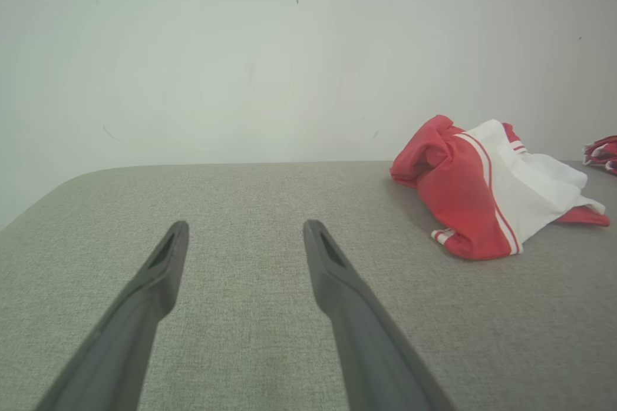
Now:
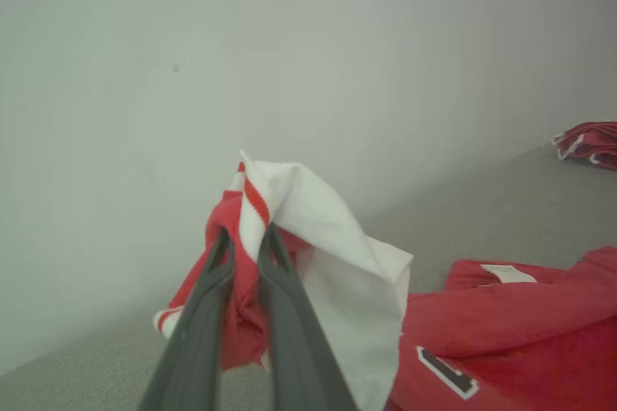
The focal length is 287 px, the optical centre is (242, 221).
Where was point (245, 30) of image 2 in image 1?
out of view
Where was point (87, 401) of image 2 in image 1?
[178, 177]
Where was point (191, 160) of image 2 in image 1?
[283, 69]
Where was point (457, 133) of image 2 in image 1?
[517, 121]
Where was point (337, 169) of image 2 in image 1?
[396, 116]
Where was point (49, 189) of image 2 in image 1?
[180, 60]
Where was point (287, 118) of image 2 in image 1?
[368, 57]
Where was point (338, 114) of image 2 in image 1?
[412, 67]
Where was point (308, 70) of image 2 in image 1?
[398, 21]
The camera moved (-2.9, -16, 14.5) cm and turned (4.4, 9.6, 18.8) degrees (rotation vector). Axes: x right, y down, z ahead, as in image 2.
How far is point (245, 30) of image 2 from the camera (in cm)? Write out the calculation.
Match in image 1: out of view, so can't triangulate
Estimated depth ~ 39.0 cm
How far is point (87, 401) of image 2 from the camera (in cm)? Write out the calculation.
Match in image 1: (178, 177)
Lens distortion: too large to triangulate
Estimated depth ~ 26.4 cm
